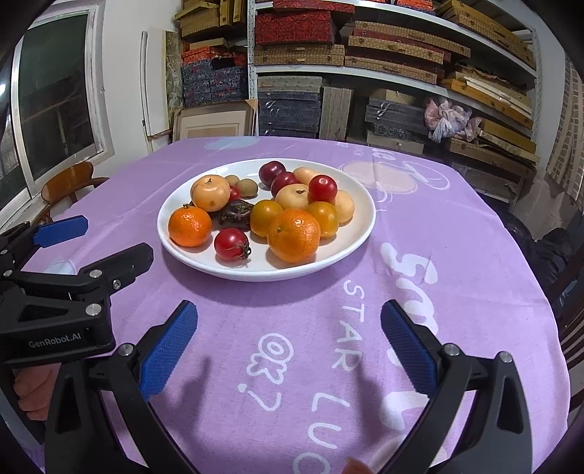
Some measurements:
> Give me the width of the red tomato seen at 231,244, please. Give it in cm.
3cm
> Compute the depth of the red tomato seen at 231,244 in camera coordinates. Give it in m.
0.20m
